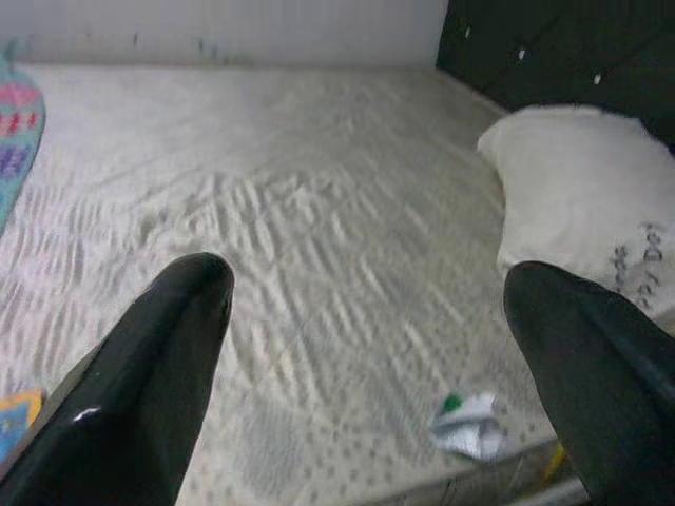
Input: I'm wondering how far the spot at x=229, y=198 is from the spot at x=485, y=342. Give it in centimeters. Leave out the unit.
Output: 49
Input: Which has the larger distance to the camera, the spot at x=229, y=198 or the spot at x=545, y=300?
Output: spot at x=229, y=198
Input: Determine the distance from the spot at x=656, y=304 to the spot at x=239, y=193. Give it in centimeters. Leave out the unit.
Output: 67
